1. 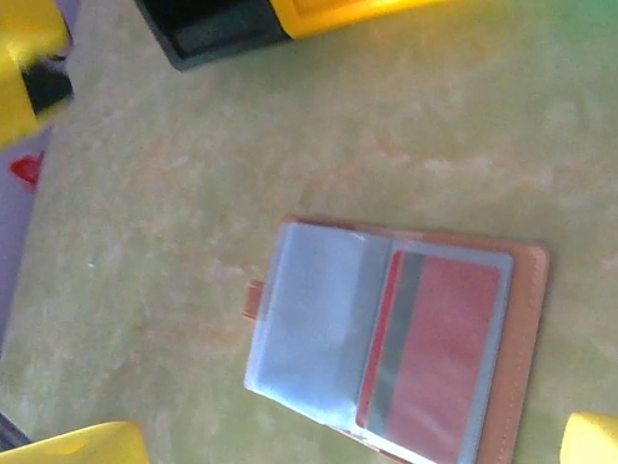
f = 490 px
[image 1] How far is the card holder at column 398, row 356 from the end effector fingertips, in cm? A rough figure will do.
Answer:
14
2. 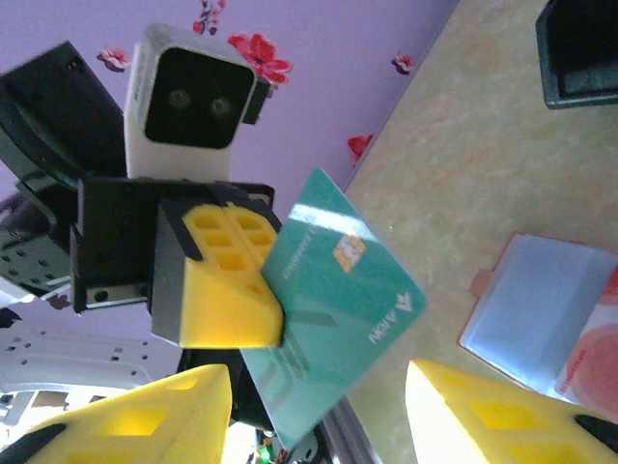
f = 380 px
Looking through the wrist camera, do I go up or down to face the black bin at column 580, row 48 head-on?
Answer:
up
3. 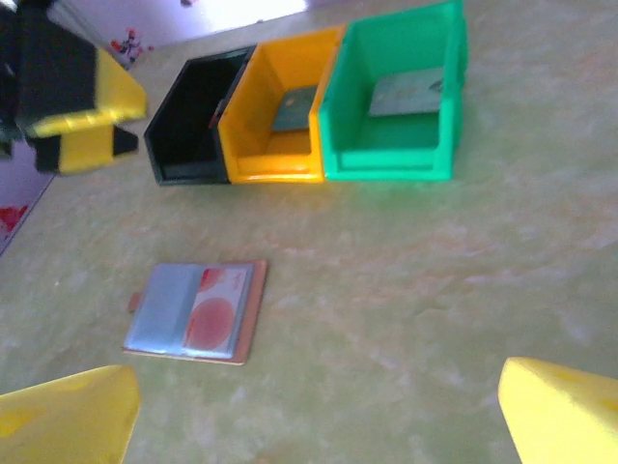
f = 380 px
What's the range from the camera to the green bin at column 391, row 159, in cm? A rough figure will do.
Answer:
35
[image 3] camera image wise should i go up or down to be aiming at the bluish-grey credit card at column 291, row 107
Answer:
up
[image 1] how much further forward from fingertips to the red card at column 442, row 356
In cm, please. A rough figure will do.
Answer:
11
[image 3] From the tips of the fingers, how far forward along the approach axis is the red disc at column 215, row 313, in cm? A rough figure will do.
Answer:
24
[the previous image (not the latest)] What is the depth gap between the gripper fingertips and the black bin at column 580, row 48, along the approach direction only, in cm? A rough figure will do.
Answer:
23
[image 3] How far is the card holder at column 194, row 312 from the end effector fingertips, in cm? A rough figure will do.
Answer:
32
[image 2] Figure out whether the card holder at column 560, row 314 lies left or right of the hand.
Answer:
right
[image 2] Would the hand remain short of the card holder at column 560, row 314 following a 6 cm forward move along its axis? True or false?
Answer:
True
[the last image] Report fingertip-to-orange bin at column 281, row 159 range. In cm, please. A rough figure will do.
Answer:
32
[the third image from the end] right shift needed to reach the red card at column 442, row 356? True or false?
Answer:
True
